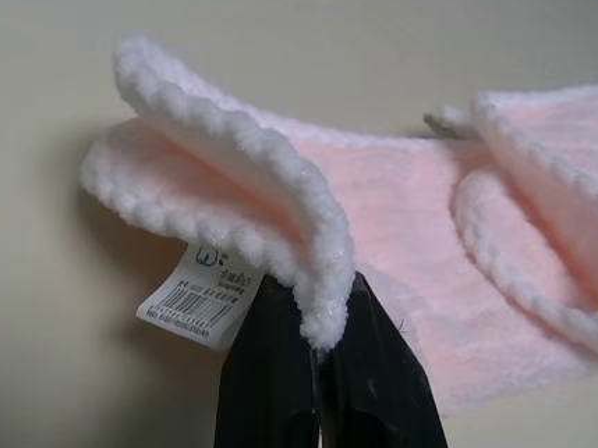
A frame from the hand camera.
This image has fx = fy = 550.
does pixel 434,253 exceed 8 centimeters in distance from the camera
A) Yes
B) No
A

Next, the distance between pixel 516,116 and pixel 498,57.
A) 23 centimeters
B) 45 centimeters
A

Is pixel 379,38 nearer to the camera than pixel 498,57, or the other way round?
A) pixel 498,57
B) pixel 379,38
B

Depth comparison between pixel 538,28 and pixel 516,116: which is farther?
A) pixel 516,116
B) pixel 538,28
B

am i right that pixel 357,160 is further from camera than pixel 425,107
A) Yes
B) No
B

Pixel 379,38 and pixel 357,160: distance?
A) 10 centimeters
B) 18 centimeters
B

